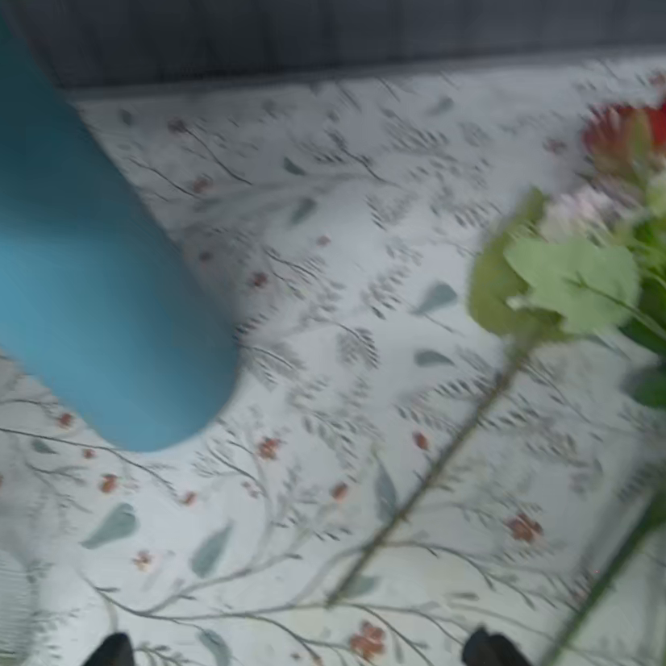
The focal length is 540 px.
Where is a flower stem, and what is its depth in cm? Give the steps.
Location: (531, 341)
Edges: (334, 604), (536, 334)
Size in pixels = sqrt((536 - 334)^2 + (604 - 334)^2) = 337 px
Physical size ≈ 17.3 cm
Depth = focal length * physical size / size in pixels = 540 * 17.3 / 337 = 27.7 cm
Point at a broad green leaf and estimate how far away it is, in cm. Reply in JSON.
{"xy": [585, 280], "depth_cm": 27.1}
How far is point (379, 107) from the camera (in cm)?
42.7
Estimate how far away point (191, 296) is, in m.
0.275
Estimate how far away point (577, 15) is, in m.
0.424
